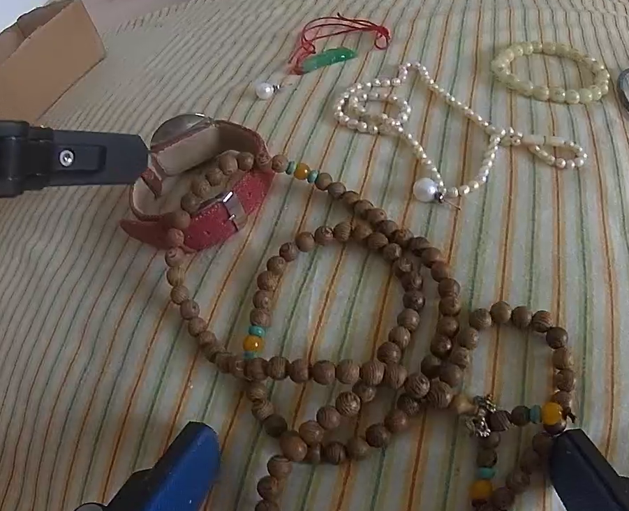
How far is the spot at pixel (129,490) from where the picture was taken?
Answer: About 7.6 cm
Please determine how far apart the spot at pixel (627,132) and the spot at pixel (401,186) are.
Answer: About 11.2 cm
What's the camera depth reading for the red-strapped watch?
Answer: About 15.1 cm
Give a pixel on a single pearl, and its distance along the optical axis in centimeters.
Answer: (264,90), 20.3 cm
